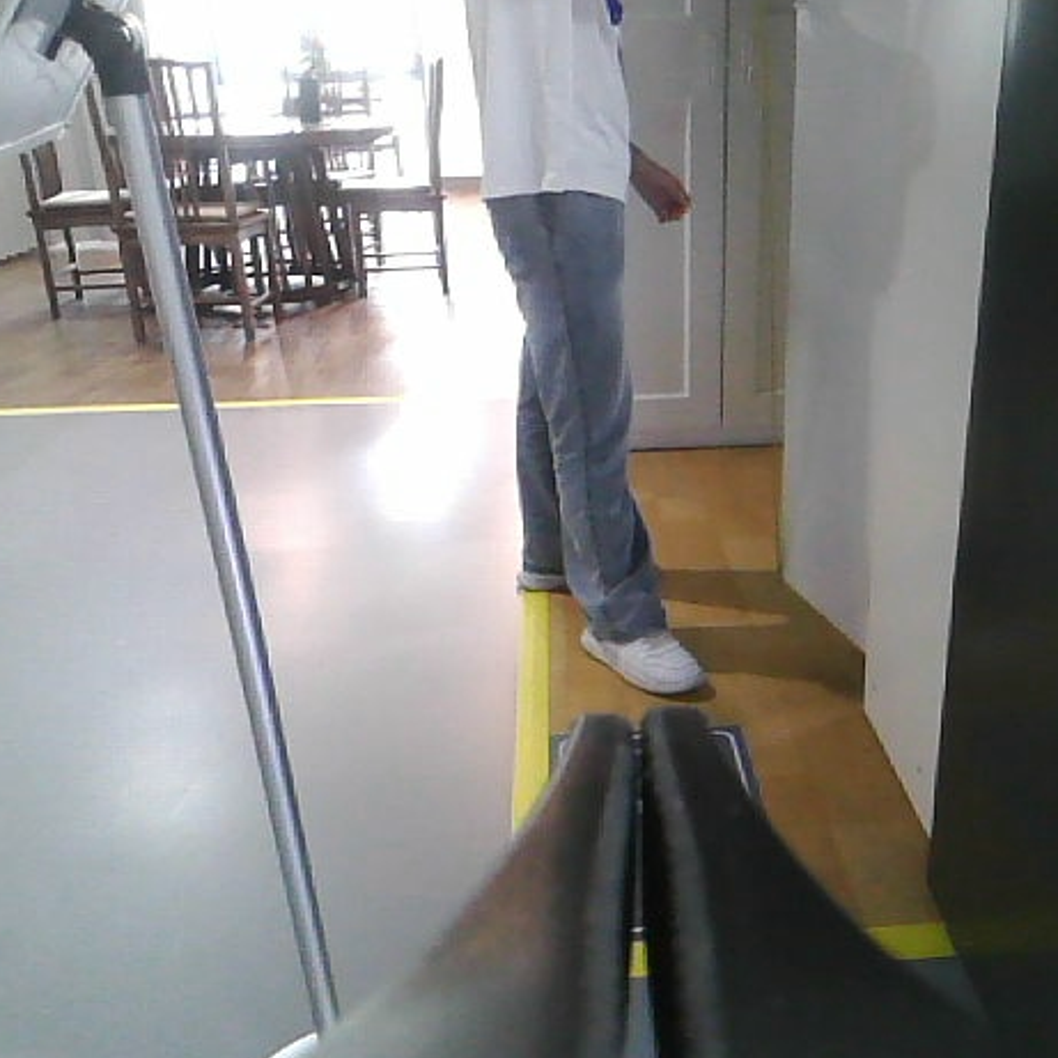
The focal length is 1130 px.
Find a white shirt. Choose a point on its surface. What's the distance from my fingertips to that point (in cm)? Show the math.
Where the fingertips would meet: at (638, 757), depth ≈ 12.0 cm
White shirt: at (547, 42), depth ≈ 169.6 cm
Forward = object depth − fingertip depth = 169.6 − 12.0 = 157.6 cm
Right of the fingertips ≈ -13.2 cm
Down from the fingertips ≈ -67.5 cm
Total distance = √(forward² + right² + down²) = √(157.6² + (-13.2)² + (-67.5)²) = 172.0 cm
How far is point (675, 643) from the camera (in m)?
1.962
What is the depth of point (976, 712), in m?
1.240
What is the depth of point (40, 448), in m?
3.250
